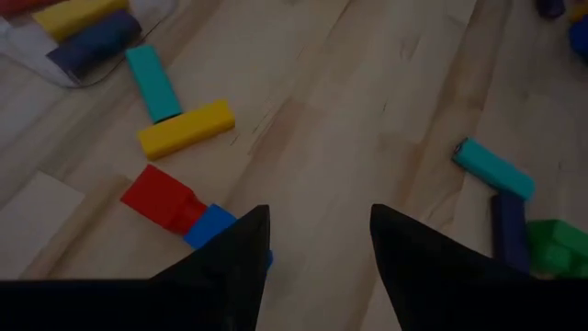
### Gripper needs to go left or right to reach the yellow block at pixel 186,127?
Left.

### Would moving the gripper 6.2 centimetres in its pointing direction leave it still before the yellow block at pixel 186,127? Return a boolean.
True

